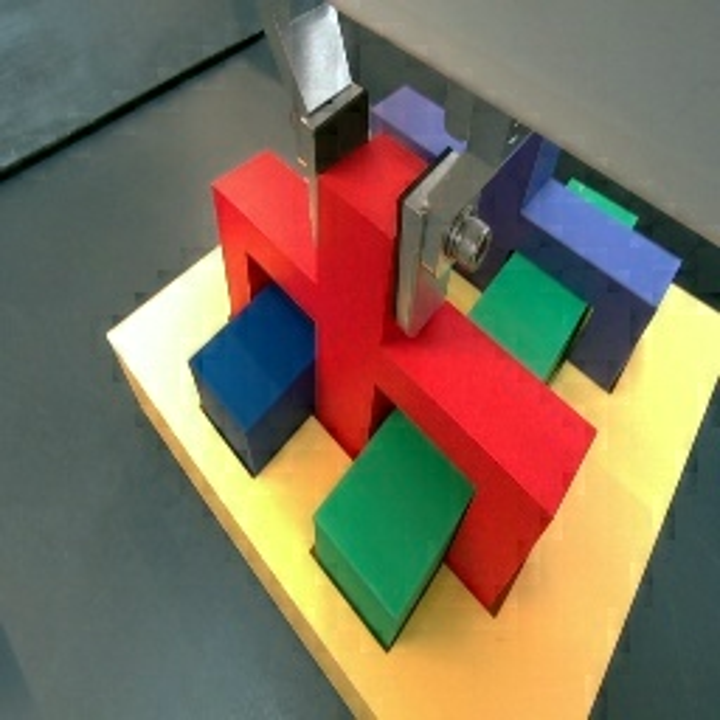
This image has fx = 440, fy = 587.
How far off is point [563, 642] from whoever took this picture?
A) 82 millimeters B) 44 millimeters C) 155 millimeters D) 291 millimeters
Answer:
C
For this image, determine the depth of point [535, 215].
A) 54 millimeters B) 199 millimeters C) 104 millimeters
Answer:
B
Tell me the distance from the viewpoint to point [634, 268].
A) 184 millimeters B) 102 millimeters
Answer:
A
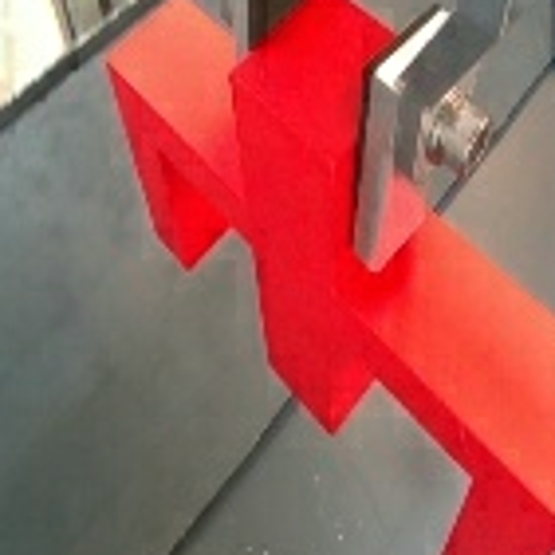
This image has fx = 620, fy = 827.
How far off is point [379, 139] from whoever took this picture?
A) 12 millimeters B) 122 millimeters C) 56 millimeters D) 26 millimeters
Answer:
B
For this image, determine the depth of point [269, 289].
A) 22 millimeters B) 45 millimeters C) 186 millimeters D) 91 millimeters
Answer:
C
Tell me the distance from the viewpoint to point [171, 57].
A) 35 millimeters B) 111 millimeters C) 63 millimeters D) 196 millimeters
Answer:
D
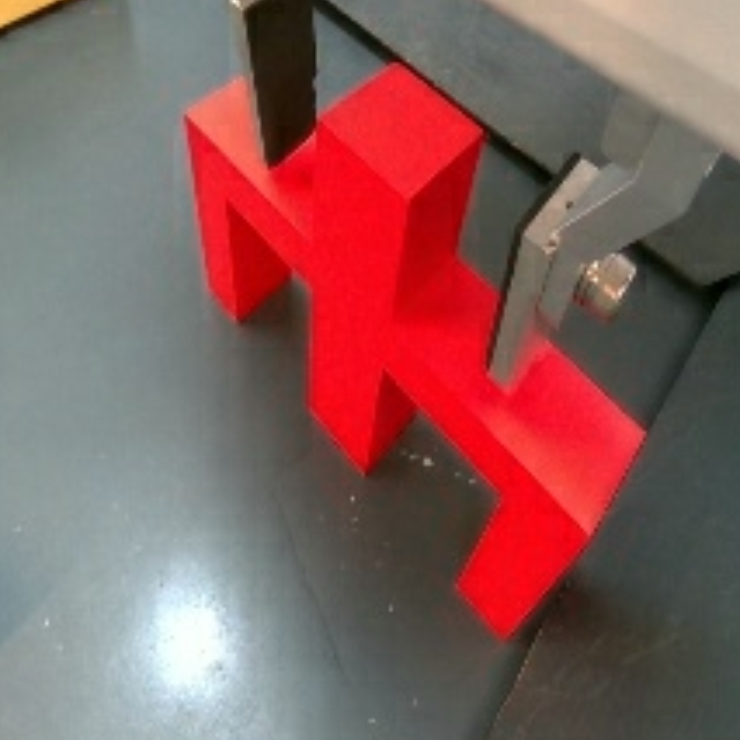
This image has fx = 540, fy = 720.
How far off is point [696, 418] from whoever took this picture?
A) 63 millimeters B) 113 millimeters C) 204 millimeters D) 35 millimeters
Answer:
C
For this image, determine the depth of point [161, 710].
A) 161 millimeters B) 112 millimeters C) 330 millimeters D) 230 millimeters
Answer:
A
Tell me the distance from the viewpoint to point [404, 519].
A) 195 millimeters B) 306 millimeters
Answer:
A
